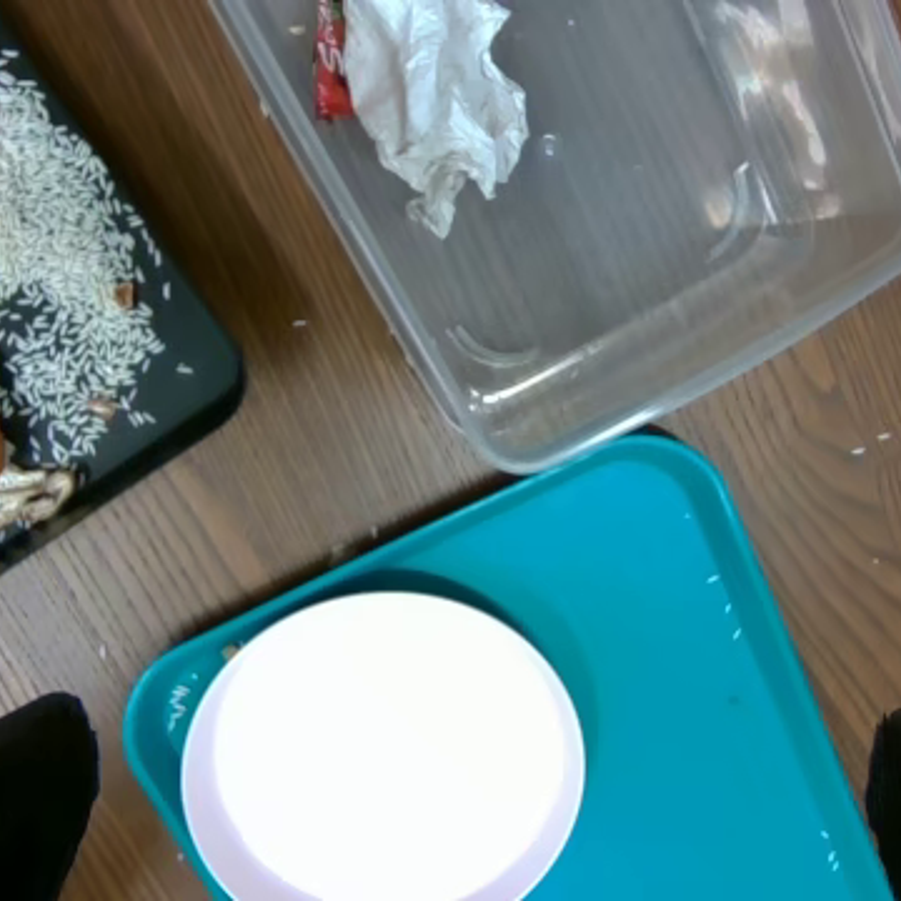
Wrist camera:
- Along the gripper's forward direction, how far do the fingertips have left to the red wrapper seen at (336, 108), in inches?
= 10.9
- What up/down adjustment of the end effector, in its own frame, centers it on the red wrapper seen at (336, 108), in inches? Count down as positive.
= -2.1
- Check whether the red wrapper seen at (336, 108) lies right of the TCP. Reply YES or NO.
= NO
